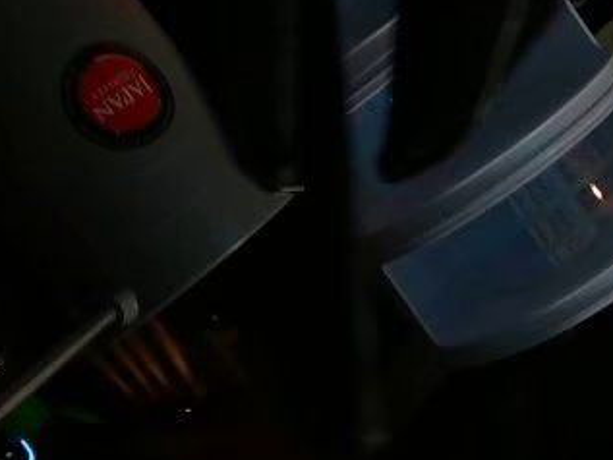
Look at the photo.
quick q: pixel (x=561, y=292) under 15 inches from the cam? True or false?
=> False
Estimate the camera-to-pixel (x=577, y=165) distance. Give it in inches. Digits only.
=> 20
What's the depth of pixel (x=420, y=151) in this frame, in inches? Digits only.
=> 3
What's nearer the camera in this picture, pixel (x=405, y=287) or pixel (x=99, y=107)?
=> pixel (x=99, y=107)
